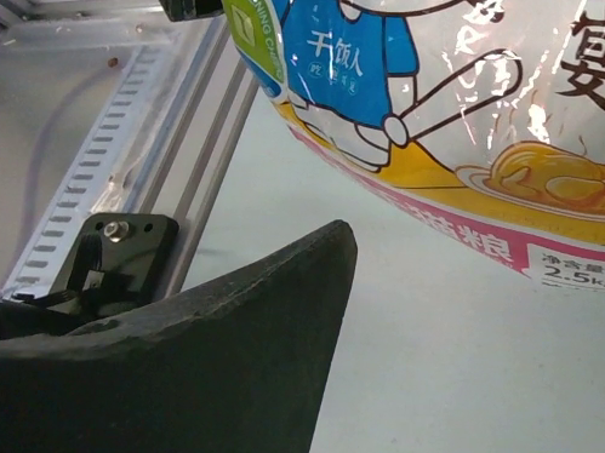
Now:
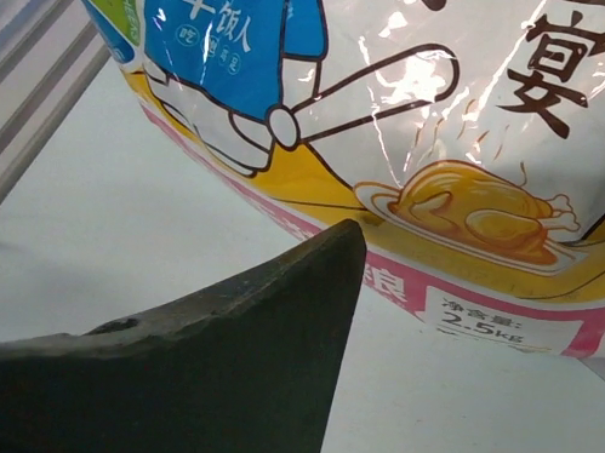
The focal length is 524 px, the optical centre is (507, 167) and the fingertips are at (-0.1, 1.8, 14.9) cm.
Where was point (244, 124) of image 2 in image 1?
[366, 132]
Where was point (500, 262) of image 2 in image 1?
[580, 217]
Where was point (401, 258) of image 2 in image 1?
[502, 223]
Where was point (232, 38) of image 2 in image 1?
[347, 66]
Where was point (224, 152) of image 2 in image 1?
[355, 155]
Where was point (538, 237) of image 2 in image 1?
out of view
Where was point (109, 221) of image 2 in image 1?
[282, 223]
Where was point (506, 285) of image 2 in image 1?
[589, 235]
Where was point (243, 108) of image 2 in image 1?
[364, 119]
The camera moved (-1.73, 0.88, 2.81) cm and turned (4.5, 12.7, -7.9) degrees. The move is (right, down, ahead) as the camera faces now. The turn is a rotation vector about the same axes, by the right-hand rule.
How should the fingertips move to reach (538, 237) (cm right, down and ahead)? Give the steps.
Same point in image 1: out of view, so can't triangulate
Depth ≈ 12.7 cm
Right of the camera = (x − centre x) × depth / focal length = (538 − 507) × 12.7 / 524 = 0.8 cm
Down from the camera = (y − centre y) × depth / focal length = (237 − 167) × 12.7 / 524 = 1.7 cm
From the fingertips = (right, down, depth) − fingertips = (0.8, 1.7, 12.7) − (-0.1, 1.8, 14.9) = (0.9, -0.1, -2.2) cm
Between the fingers? maybe
